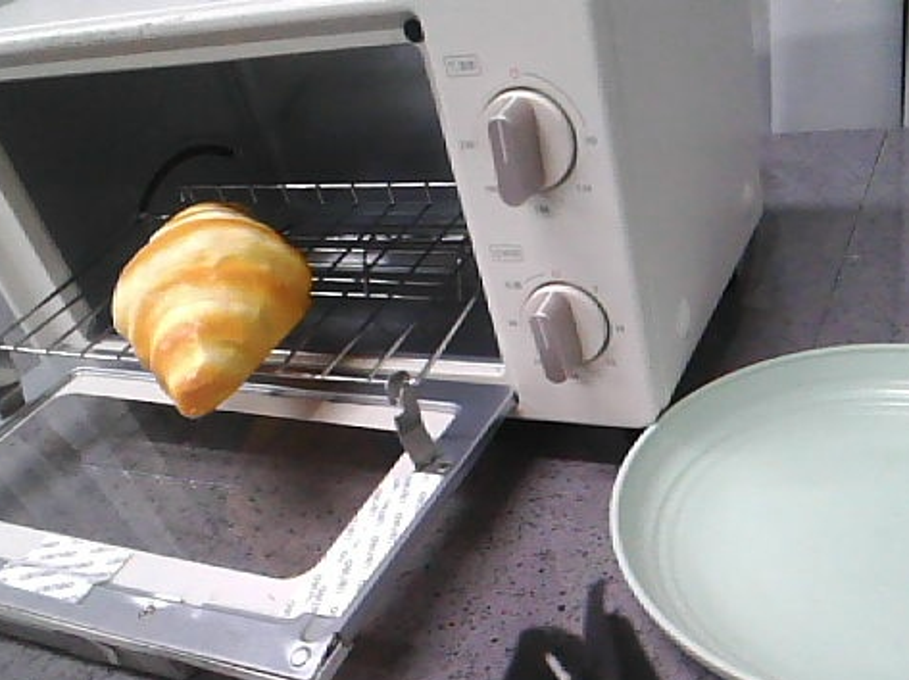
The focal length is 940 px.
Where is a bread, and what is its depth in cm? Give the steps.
Pixel: (214, 289)
Endpoints: (145, 366), (271, 228)
Apparent size = sqrt((271 - 145)^2 + (366 - 228)^2) = 187 px
Actual size ≈ 7.8 cm
Distance = focal length * actual size / apparent size = 940 * 7.8 / 187 = 39.2 cm
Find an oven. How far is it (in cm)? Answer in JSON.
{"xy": [514, 187], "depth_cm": 32.5}
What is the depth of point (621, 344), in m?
0.37
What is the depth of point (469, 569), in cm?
38.3
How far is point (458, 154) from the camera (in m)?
0.34
